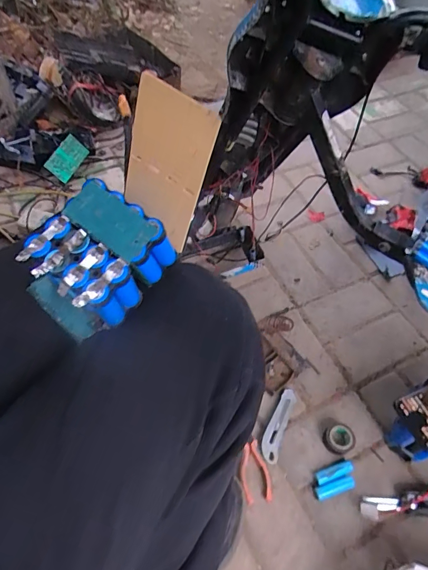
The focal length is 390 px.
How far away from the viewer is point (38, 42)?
1.283 meters

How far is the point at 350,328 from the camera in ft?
2.625

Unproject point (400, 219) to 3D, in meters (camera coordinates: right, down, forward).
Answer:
(0.448, -0.157, 0.926)

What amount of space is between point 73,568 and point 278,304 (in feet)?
2.071

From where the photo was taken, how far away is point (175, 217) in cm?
32.0

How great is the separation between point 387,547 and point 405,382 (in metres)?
0.274

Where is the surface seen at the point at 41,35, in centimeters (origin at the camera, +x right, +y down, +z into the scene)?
(-56.9, -82.2, 126.9)

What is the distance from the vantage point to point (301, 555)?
0.576 m

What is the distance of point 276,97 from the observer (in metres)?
0.623

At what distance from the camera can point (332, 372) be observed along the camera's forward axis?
2.451 feet

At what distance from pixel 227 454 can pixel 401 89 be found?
153.4 centimetres

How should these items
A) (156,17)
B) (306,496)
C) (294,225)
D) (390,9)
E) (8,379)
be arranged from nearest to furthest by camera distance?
(8,379), (390,9), (306,496), (294,225), (156,17)

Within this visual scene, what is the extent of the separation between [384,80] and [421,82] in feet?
0.420

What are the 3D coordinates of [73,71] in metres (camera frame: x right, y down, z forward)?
(-0.413, -0.626, 1.129)

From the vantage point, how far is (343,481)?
24.66 inches

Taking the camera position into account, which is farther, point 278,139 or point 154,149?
point 278,139

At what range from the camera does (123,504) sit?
0.293 metres

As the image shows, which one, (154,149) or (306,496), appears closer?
(154,149)

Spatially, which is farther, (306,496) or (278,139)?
(278,139)

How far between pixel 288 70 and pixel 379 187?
0.621 m

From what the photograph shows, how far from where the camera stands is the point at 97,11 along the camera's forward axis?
1.383m

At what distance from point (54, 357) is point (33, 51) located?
1333 mm

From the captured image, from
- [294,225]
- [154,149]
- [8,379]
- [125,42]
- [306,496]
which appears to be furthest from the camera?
[125,42]
